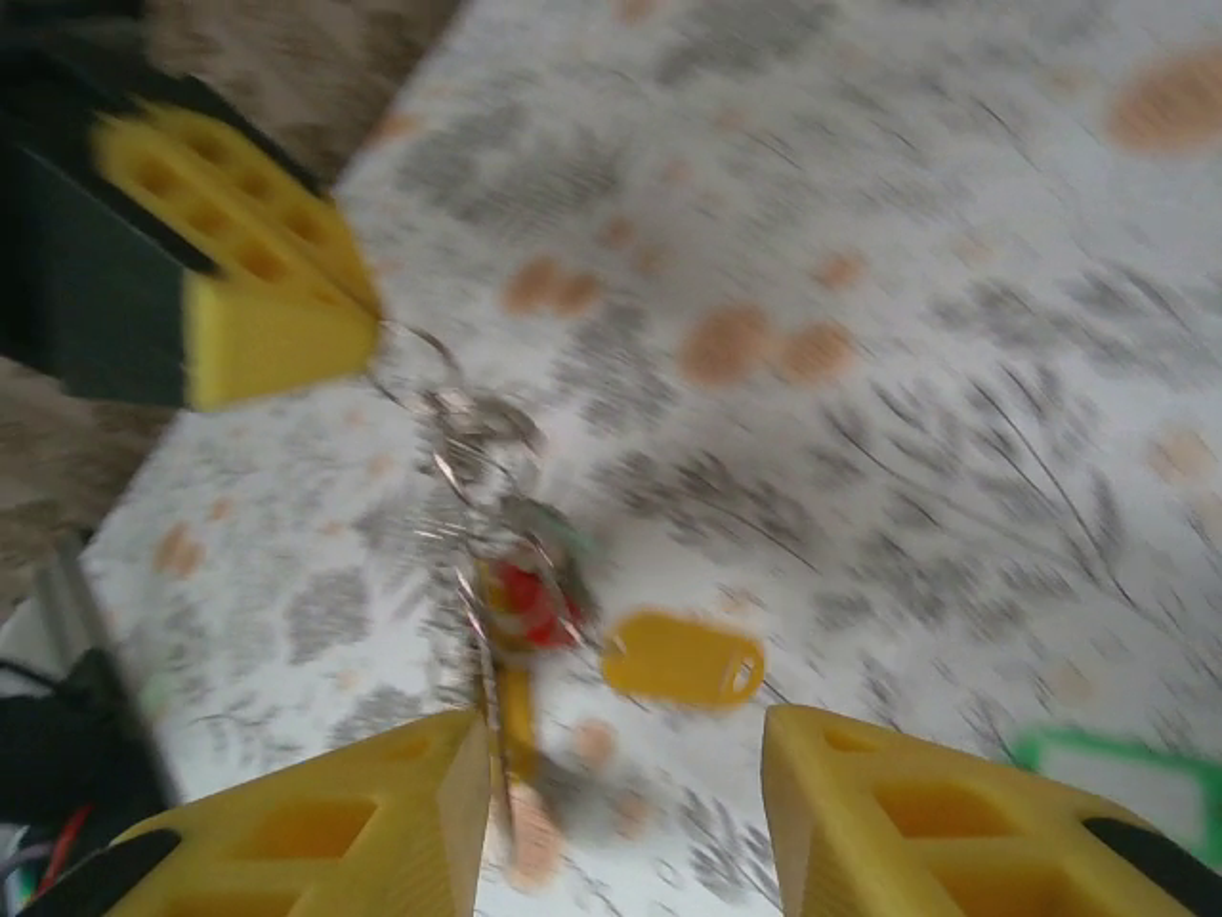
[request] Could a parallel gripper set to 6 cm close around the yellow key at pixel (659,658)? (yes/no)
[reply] yes
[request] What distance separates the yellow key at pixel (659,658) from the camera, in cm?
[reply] 25.5 cm
